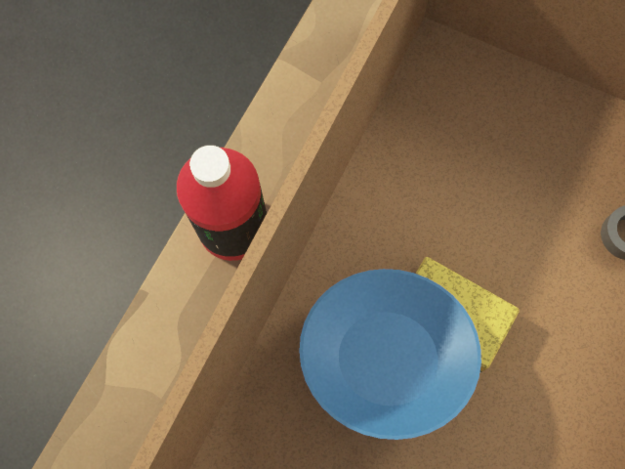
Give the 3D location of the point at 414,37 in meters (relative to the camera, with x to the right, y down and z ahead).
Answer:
(0.107, -0.206, 0.808)

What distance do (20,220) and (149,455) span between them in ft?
3.861

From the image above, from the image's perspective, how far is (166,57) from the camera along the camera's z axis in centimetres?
168.9

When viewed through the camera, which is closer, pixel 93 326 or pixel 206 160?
pixel 206 160

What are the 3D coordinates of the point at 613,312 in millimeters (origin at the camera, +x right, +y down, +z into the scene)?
(281, 72, 721)

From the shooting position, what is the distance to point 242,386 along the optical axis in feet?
2.319

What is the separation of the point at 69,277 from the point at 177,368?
90.9 centimetres

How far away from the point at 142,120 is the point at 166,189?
16.7cm

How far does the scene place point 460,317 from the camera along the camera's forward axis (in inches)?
26.33

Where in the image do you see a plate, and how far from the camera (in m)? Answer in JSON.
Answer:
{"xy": [390, 354], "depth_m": 0.669}

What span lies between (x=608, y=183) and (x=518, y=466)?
0.287 metres

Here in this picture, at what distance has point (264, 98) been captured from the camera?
0.794 metres

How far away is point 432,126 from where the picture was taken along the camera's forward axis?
30.65 inches

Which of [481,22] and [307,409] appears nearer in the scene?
[307,409]

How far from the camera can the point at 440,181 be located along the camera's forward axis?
0.761m

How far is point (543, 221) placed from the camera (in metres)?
0.748

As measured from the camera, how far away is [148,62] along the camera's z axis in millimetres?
1686
